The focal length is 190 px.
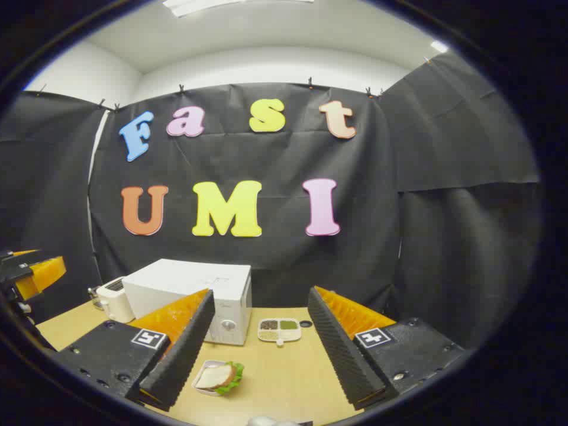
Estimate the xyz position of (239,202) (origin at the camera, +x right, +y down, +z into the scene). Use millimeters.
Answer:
(-214, -61, 905)

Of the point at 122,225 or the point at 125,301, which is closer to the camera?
the point at 125,301

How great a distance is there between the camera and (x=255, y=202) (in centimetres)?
91.0

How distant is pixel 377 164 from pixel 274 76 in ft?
2.951

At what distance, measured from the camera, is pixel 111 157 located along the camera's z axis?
77.2 cm

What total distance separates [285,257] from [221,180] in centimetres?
54.0

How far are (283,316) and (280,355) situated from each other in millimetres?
259

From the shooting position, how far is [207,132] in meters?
0.873

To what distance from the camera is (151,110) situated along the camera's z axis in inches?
31.42

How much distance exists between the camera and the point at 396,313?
0.757 metres

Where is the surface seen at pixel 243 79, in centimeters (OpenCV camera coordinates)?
(-21.3, -98.7, 90.9)

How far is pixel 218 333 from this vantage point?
0.458 metres

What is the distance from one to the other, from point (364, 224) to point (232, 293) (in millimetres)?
727

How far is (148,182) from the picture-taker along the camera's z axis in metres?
0.822

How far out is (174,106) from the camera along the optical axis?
2.674 feet

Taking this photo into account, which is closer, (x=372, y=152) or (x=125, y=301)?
(x=125, y=301)

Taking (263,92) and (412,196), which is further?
(263,92)

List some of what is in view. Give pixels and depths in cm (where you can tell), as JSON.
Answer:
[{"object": "white toaster", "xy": [114, 299], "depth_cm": 37.9}, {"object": "white microwave", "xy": [190, 287], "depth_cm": 47.7}, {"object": "small white dish", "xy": [200, 382]}]
